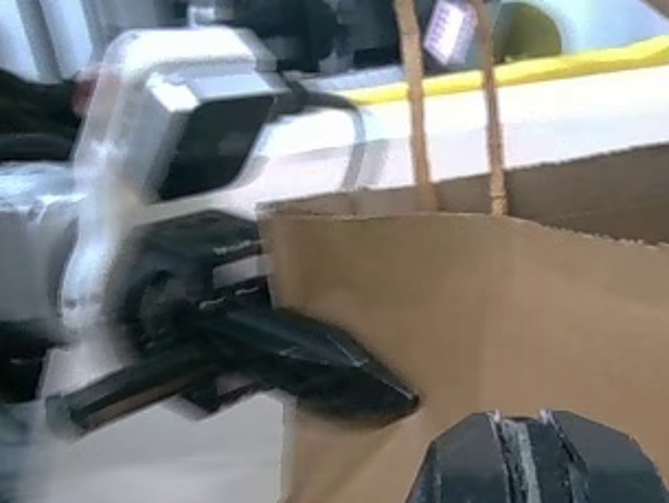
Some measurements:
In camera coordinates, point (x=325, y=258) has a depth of 24.1 cm.
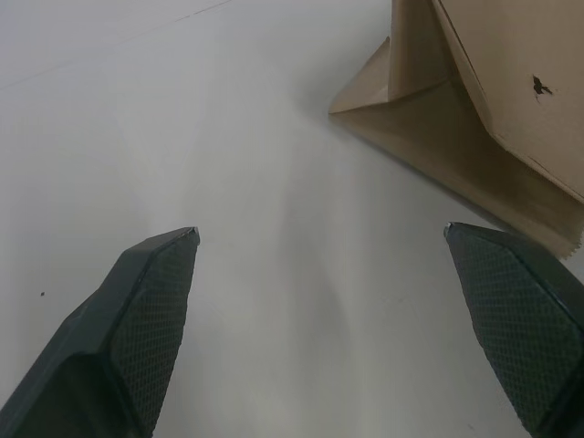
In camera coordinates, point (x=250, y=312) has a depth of 15.0 cm.
